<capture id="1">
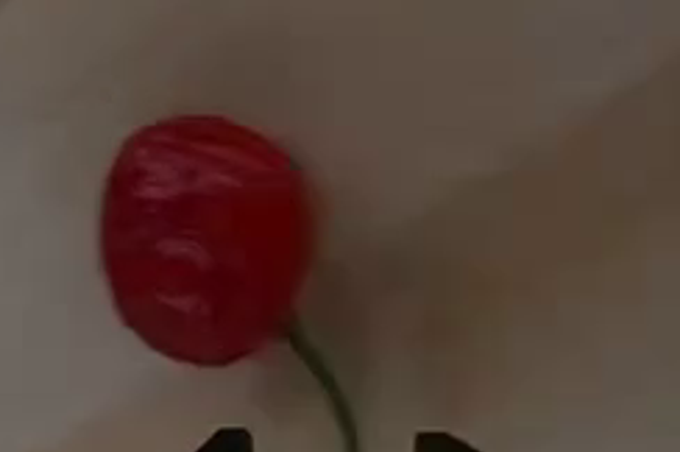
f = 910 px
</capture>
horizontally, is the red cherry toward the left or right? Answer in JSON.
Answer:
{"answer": "left"}
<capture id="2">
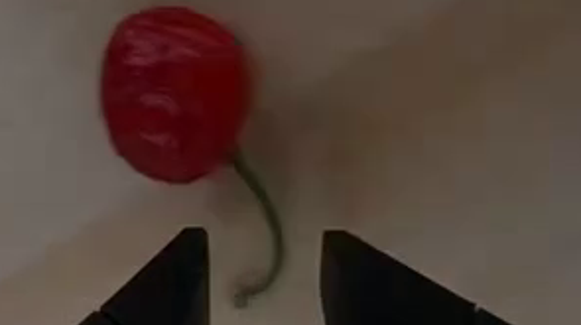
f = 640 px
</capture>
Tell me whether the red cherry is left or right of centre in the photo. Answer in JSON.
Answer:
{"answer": "left"}
